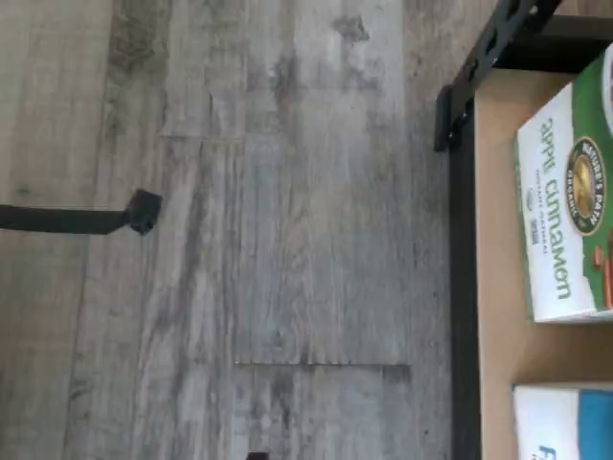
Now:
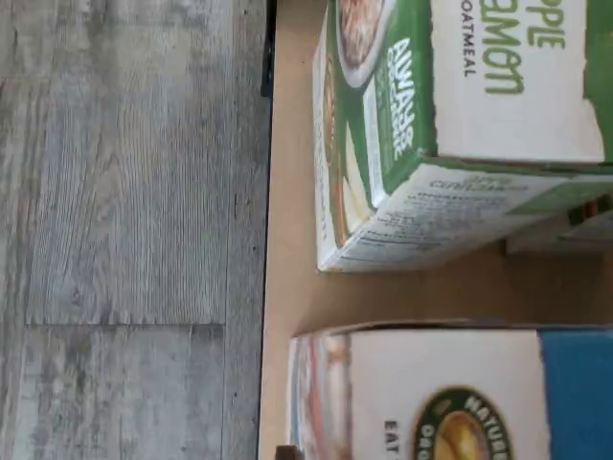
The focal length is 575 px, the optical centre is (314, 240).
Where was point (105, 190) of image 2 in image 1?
[298, 240]
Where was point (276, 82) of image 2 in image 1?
[478, 147]
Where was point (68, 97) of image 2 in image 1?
[261, 156]
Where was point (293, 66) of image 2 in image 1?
[494, 132]
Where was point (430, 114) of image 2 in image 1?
out of view
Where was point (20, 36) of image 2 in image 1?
[215, 100]
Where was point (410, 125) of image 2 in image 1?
out of view
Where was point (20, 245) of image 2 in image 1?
[226, 291]
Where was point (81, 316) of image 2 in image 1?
[284, 357]
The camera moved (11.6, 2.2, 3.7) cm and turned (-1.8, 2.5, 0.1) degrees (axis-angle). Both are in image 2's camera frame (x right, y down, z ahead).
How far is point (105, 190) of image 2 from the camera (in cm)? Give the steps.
Same point in image 1: (298, 240)
Lens distortion: small
With the camera's turn undone = (298, 240) rotated by (1.8, -2.5, -0.1) degrees = (273, 222)
Shift in x = 273 − 105 = 168 px
Pixels from centre = 273 − 314 = -41 px
Depth = (focal length × move right − pixels from centre × move ahead) / shift = (575 × 11.6 − (-41) × 3.7) / 168 = (6670 − (-151.7)) / 168 = 6821.7 / 168 = 40.6 cm
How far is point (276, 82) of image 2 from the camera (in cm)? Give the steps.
Same point in image 1: (478, 147)
Lens distortion: small
With the camera's turn undone = (478, 147) rotated by (1.8, -2.5, -0.1) degrees = (452, 129)
Shift in x = 452 − 276 = 176 px
Pixels from centre = 452 − 314 = 138 px
Depth = (focal length × move right − pixels from centre × move ahead) / shift = (575 × 11.6 − 138 × 3.7) / 176 = (6670 − 510.6) / 176 = 6159.4 / 176 = 35.0 cm
